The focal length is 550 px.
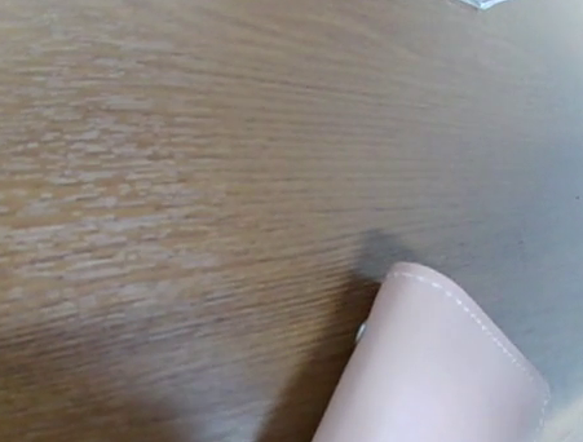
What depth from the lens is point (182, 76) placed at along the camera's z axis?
10.1cm

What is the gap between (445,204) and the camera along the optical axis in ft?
0.449

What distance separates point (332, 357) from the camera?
0.111 metres

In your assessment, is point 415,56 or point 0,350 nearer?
point 0,350

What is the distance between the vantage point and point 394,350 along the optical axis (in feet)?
0.326

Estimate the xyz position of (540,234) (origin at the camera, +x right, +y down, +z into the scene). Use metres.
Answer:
(0.082, 0.002, 0.164)

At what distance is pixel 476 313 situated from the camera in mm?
112

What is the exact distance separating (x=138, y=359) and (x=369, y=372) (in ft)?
0.137

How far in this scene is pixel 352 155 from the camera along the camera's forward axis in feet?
0.398

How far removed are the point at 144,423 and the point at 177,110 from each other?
5.7 centimetres

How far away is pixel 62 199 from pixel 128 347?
0.090 feet

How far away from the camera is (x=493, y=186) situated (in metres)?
0.151

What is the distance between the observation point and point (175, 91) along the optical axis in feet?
0.327

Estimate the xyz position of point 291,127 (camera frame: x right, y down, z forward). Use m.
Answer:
(0.000, -0.020, 0.113)

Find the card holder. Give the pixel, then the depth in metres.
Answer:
(410, 419), 0.098 metres

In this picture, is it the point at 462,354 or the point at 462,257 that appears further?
the point at 462,257

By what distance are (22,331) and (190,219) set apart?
3.6cm

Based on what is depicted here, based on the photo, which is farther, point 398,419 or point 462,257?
point 462,257
